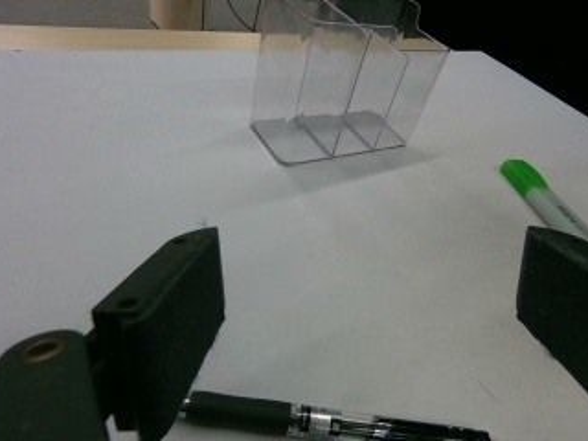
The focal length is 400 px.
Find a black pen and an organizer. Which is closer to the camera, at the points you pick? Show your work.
Black pen: pixel (265, 418), depth ~ 15.2 cm
Organizer: pixel (350, 67), depth ~ 25.0 cm
Compare the depths: 15.2 < 25.0
Closer to the camera: black pen
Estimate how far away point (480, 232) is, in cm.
28.8
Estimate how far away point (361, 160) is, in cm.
31.6
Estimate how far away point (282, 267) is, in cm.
21.7
